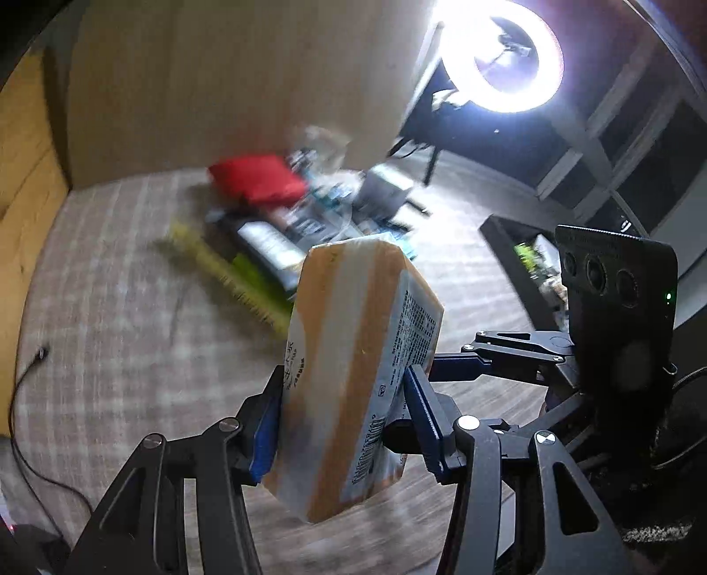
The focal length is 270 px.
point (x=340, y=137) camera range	14.8 inches
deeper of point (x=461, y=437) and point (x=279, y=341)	point (x=279, y=341)
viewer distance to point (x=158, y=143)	10.3 inches
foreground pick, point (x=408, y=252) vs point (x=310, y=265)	point (x=310, y=265)
